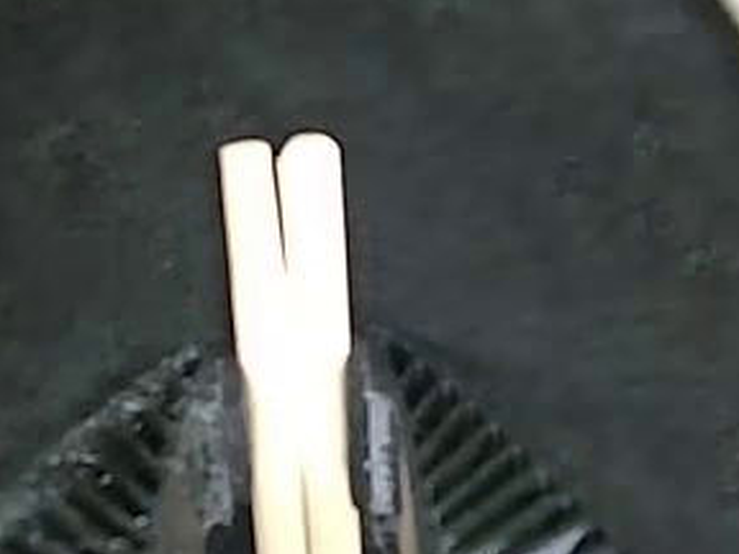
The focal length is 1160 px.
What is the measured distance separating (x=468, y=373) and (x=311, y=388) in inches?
0.64

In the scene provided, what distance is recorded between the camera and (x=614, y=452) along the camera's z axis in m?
0.126

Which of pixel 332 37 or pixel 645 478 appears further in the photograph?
pixel 645 478

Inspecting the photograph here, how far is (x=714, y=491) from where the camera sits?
0.128 m

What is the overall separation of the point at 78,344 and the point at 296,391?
22 millimetres

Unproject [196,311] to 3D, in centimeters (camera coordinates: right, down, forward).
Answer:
(-1.7, 0.3, 11.6)

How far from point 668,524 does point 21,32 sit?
85 millimetres

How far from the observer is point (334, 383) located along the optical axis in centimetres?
11.7

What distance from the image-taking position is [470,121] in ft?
0.354

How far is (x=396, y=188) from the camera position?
11.1 centimetres

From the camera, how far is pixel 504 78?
10.6 cm

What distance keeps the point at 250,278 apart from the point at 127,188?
0.015 m

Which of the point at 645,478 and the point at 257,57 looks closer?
the point at 257,57

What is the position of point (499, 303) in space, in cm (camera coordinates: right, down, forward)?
(1.3, 0.3, 11.7)

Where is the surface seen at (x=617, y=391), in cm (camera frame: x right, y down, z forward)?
(2.6, 1.2, 12.2)

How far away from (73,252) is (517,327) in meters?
0.044

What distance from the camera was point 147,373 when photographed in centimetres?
11.7

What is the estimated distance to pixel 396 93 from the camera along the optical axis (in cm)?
10.6

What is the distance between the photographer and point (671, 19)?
0.104m

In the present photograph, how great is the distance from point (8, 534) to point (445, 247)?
47 millimetres
